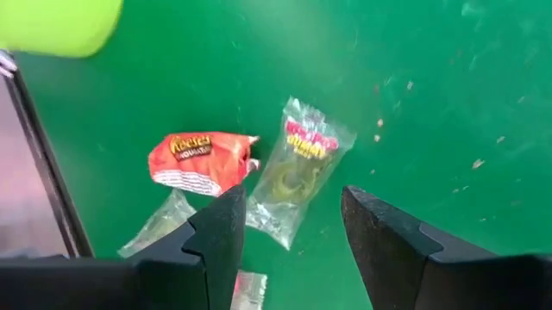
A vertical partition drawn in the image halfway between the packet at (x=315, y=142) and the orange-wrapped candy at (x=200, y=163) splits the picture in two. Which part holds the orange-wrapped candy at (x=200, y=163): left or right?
Left
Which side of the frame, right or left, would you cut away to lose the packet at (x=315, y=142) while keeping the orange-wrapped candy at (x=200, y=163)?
Right
